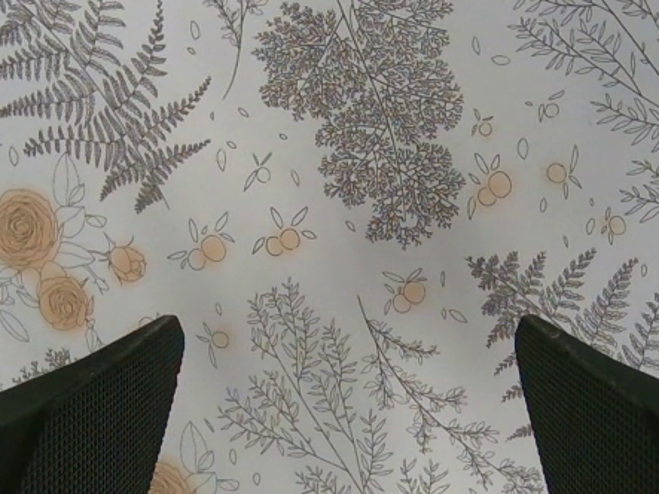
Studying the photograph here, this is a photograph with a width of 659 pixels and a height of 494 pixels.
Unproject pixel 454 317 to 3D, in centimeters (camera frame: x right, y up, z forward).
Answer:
(5.6, -3.1, 25.8)

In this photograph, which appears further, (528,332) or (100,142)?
(100,142)

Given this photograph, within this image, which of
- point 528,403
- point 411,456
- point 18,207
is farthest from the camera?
point 18,207

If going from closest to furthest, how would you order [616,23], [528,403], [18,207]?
[528,403], [616,23], [18,207]

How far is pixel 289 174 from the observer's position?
0.871 feet

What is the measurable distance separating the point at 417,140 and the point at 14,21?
0.657ft

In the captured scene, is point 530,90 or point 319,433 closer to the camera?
point 530,90

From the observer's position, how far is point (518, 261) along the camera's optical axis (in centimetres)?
25.1

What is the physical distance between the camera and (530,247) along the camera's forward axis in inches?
9.82

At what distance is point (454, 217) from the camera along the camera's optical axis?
254 mm

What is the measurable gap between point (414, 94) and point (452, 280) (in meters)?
0.083

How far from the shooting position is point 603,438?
9.5cm

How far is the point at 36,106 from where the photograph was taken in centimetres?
28.5

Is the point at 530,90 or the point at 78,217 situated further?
the point at 78,217

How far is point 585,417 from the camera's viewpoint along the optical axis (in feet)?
0.339

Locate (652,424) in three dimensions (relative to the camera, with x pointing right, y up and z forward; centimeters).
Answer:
(4.6, -2.5, 8.0)

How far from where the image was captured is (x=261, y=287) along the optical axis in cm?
27.2

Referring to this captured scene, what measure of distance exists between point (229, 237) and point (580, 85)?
0.549 feet

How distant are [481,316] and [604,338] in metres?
0.054

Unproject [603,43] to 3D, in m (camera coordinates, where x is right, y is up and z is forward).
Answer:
(0.114, 0.085, 0.238)

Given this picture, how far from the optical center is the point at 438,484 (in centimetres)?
26.4

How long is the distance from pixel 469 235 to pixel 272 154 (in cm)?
9.5

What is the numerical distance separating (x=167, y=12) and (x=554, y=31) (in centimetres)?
17.1
